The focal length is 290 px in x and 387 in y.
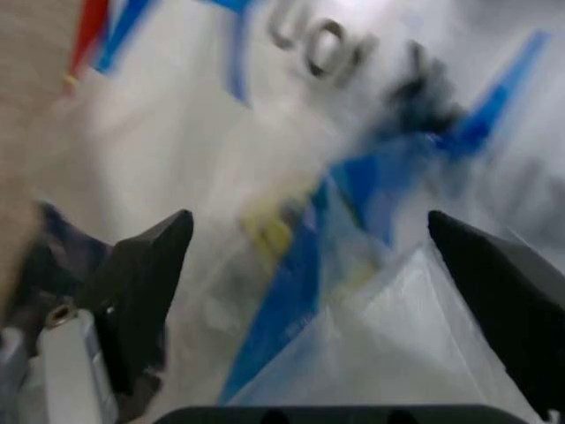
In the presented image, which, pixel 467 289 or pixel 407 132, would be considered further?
pixel 407 132

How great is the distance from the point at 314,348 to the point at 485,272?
0.117 m

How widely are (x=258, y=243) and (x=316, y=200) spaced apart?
4.6 cm

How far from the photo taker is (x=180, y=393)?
0.220 m

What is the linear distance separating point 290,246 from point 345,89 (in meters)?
0.083

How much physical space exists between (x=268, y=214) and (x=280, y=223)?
0.035 ft

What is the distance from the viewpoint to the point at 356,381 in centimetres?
18.1

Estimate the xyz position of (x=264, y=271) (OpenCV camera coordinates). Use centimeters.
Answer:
(-0.9, 2.9, 19.2)

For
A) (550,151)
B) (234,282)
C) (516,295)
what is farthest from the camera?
(234,282)

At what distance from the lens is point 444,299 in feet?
0.551

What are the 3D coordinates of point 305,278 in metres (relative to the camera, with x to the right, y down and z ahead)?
(0.018, 0.030, 0.181)

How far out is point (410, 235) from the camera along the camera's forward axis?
17.1cm

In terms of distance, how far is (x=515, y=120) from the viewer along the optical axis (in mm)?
152

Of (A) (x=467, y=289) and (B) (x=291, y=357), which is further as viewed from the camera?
(B) (x=291, y=357)

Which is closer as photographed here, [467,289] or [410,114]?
[467,289]

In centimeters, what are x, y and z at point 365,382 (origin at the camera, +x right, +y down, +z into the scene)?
(5.5, 7.9, 18.0)

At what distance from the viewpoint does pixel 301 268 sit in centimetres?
18.0

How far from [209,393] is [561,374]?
20.0cm

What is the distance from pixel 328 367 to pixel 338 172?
9.3 centimetres

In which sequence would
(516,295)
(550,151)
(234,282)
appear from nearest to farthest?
(516,295) < (550,151) < (234,282)

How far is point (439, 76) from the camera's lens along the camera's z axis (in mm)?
156

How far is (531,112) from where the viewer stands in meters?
0.149

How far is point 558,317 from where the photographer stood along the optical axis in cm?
6.7
